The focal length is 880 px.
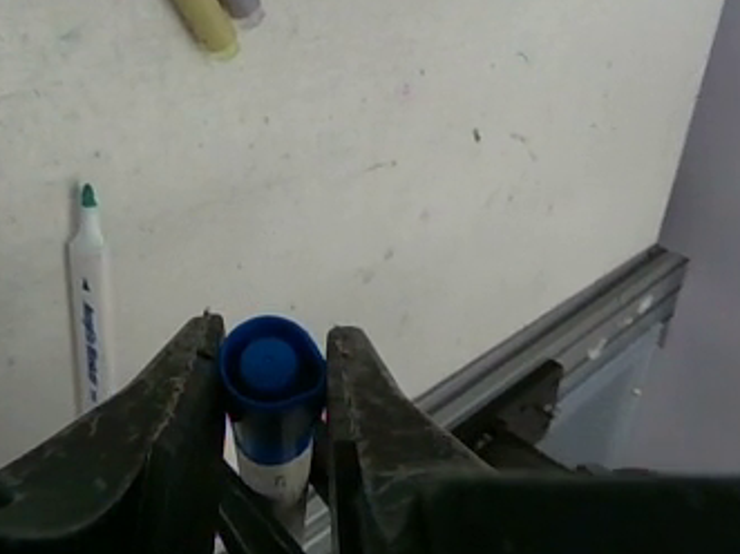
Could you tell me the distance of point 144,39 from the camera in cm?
26.1

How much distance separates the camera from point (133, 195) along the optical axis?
0.284 m

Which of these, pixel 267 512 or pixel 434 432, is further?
pixel 267 512

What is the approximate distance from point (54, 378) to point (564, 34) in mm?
306

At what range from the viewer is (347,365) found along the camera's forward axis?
11.9cm

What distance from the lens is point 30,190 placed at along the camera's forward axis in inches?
9.99

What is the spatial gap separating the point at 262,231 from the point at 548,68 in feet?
0.648

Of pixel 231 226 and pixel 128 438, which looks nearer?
pixel 128 438

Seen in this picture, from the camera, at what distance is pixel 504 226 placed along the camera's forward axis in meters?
0.491

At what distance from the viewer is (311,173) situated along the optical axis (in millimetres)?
348

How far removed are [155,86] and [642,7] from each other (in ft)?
1.111

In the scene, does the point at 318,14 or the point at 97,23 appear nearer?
the point at 97,23

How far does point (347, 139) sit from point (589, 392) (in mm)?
429

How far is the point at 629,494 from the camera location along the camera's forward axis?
0.115 feet

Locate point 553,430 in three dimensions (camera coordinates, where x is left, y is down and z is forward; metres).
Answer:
(-0.139, 0.117, 0.688)

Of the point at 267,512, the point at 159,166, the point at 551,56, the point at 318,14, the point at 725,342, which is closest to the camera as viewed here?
the point at 267,512

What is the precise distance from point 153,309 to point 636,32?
1.123ft

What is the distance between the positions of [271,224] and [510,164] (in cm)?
17.3

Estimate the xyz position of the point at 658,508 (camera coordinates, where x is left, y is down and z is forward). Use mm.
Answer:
(-11, 9, 35)

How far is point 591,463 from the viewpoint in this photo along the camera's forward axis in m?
0.806

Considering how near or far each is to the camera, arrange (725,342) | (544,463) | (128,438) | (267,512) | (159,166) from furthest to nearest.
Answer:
(725,342), (544,463), (159,166), (267,512), (128,438)

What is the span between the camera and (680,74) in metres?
0.593

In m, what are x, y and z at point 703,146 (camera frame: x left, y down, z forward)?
(-0.258, -0.102, 0.695)
